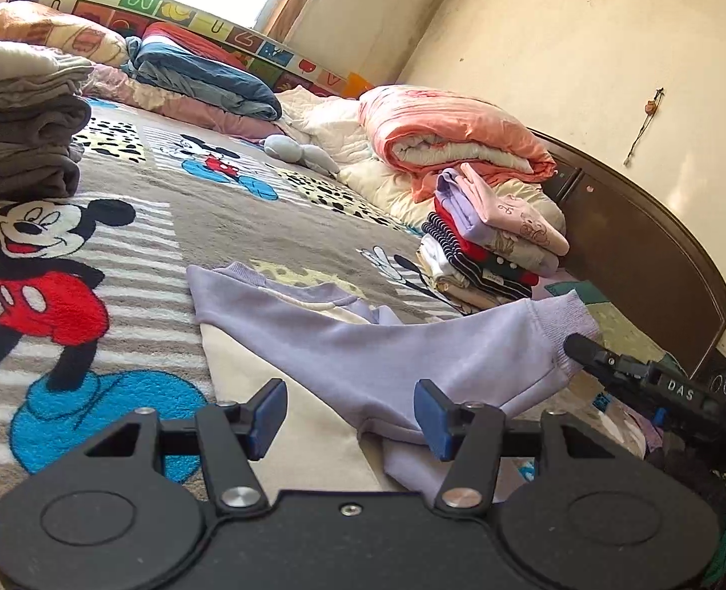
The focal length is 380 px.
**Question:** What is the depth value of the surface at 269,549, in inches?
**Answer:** 2

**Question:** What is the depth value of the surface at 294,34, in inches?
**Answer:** 56

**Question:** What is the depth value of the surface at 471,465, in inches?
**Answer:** 3

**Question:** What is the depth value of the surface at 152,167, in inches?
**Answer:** 19

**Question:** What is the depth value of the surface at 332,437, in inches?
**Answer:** 8

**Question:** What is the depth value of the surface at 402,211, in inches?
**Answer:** 40

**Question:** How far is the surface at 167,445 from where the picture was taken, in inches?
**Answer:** 3

